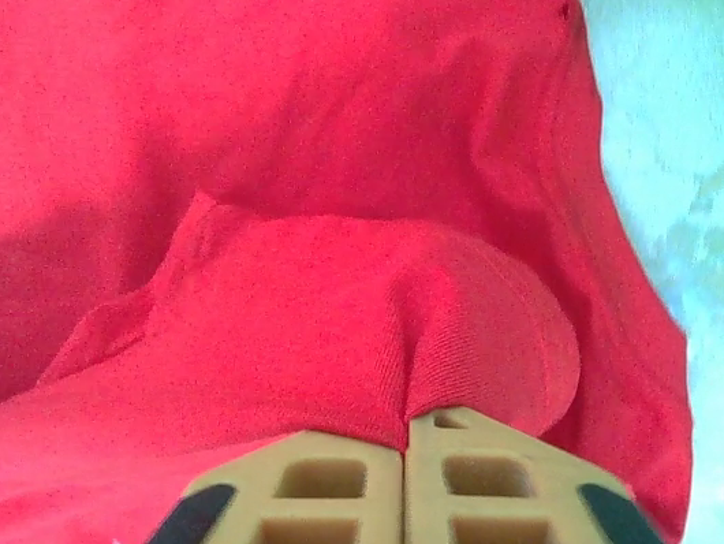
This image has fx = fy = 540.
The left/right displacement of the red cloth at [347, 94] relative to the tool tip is 2.4 centimeters left.
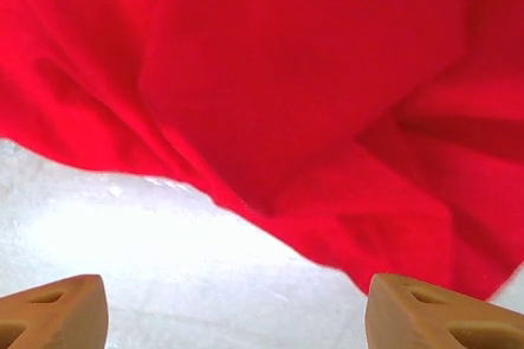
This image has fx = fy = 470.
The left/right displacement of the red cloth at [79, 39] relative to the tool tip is 5.0 centimeters left.
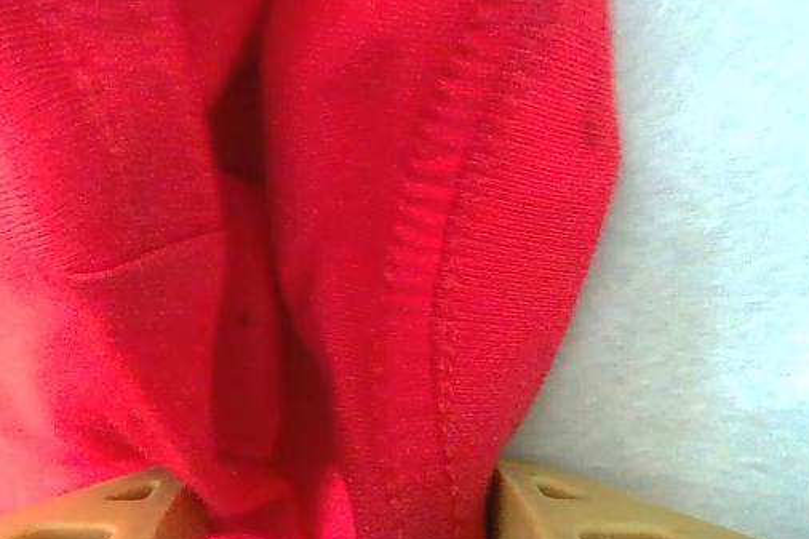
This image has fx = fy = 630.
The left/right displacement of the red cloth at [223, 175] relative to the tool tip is 1.5 centimeters left.
